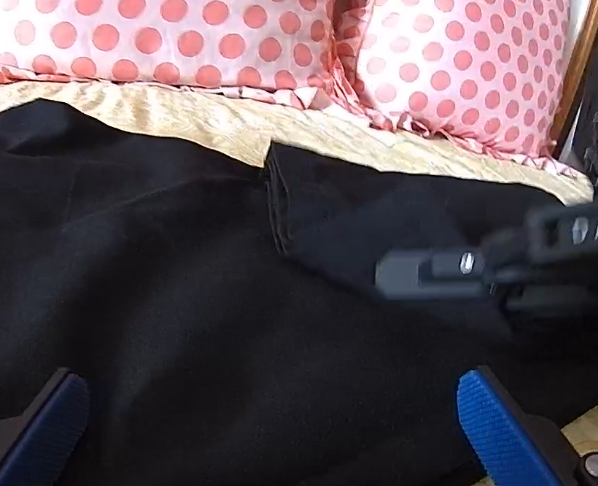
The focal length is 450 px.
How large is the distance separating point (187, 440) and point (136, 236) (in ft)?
0.289

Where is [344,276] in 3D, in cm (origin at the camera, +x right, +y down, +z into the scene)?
(1.9, 1.4, 19.1)

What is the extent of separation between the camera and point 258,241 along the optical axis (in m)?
0.201

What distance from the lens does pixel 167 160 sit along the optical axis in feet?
0.755

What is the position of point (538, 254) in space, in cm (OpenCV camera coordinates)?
(7.2, 0.3, 12.1)

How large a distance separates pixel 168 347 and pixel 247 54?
0.395 metres

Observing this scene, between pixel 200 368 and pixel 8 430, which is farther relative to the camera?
pixel 200 368

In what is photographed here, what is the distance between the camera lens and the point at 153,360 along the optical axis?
5.15 inches

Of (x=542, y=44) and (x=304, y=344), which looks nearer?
(x=304, y=344)

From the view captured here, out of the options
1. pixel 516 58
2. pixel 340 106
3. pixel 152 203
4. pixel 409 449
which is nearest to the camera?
pixel 409 449

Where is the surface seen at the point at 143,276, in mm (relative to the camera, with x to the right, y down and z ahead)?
(-57, 12, 159)

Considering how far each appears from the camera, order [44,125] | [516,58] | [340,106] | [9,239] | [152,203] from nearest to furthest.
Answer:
[9,239]
[152,203]
[44,125]
[340,106]
[516,58]

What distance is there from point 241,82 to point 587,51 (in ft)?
2.910

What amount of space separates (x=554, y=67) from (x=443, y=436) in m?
0.689

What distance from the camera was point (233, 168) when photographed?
9.79 inches

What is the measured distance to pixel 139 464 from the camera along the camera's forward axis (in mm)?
102

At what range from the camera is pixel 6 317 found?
0.401ft

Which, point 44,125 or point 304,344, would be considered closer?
point 304,344

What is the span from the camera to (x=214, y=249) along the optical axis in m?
0.185

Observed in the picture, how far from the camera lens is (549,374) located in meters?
0.176

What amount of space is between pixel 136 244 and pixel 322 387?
0.292ft

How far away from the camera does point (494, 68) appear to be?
1.811 feet

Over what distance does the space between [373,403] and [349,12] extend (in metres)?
0.573
